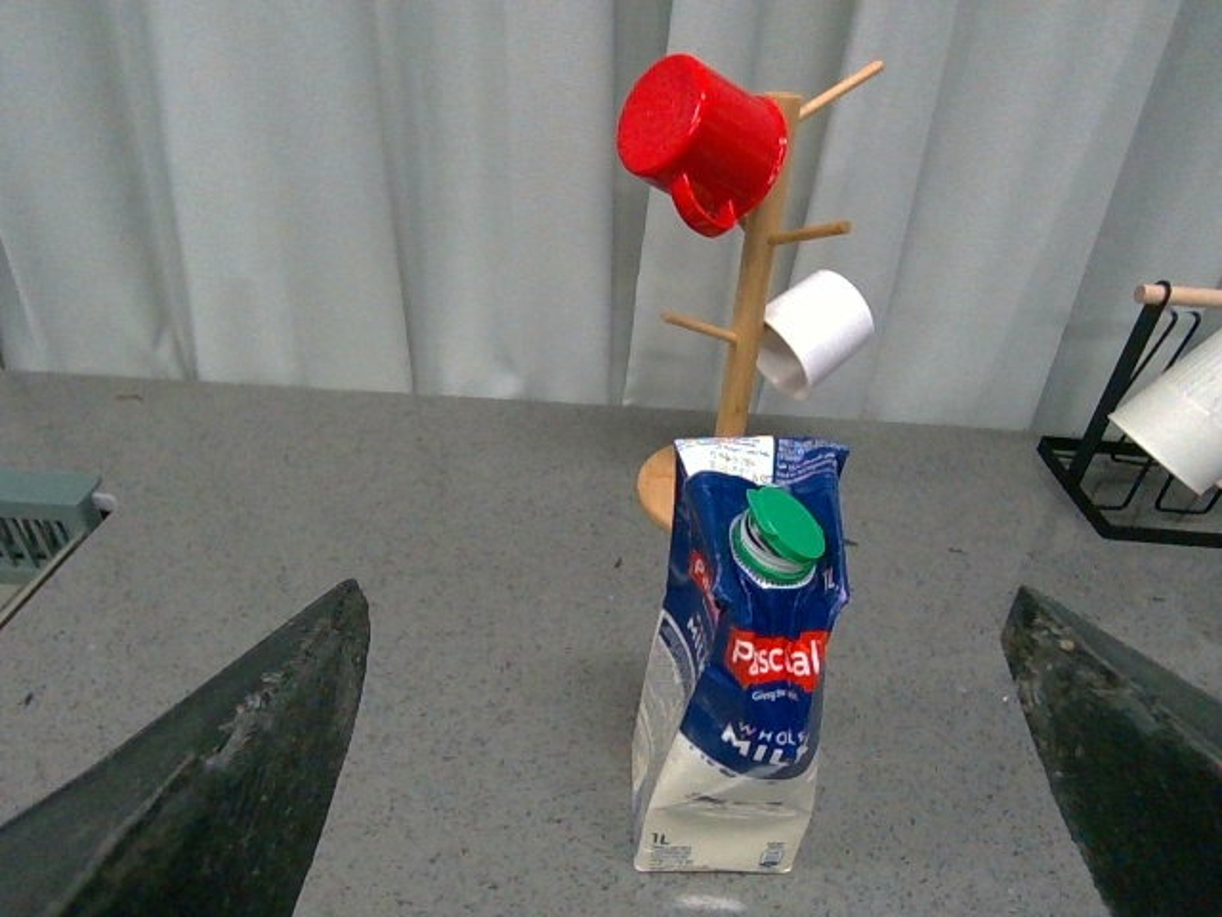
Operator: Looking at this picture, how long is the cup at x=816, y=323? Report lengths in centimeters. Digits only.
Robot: 8.8
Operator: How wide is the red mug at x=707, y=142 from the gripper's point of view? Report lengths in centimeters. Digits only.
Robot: 9.3
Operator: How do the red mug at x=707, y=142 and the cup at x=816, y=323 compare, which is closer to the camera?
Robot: red mug
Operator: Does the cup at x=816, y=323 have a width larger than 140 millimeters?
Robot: no
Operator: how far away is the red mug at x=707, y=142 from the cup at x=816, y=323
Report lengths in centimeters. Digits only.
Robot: 16.6
